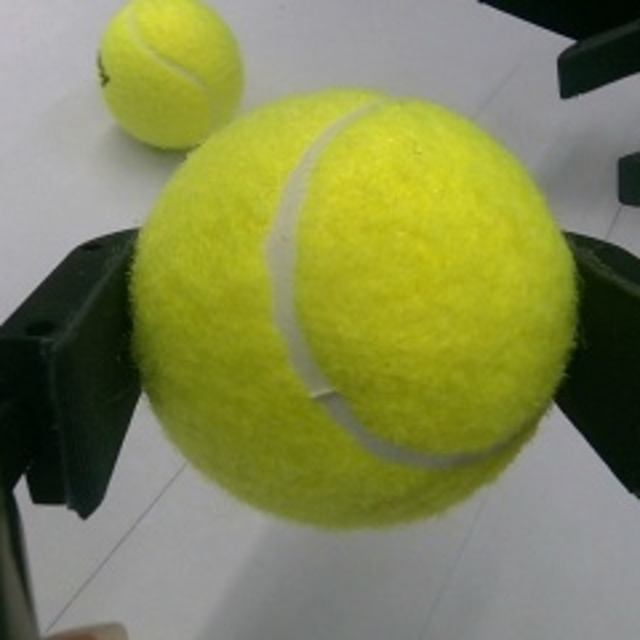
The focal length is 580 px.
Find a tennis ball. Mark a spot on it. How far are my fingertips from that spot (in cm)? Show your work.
Where the fingertips would meet: at (329, 295), depth ≈ 10.8 cm
Tennis ball: at (172, 76), depth ≈ 24.1 cm
Ahead = object depth - fingertip depth = 24.1 - 10.8 = 13.3 cm
Right of the fingertips ≈ -6.0 cm
Down from the fingertips ≈ -9.7 cm
Total distance = sqrt(ahead^2 + right^2 + down^2) = sqrt(13.3^2 + (-6.0)^2 + (-9.7)^2) = 17.5 cm
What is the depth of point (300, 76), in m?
0.34
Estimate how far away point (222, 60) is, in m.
0.25
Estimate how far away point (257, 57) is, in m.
0.34
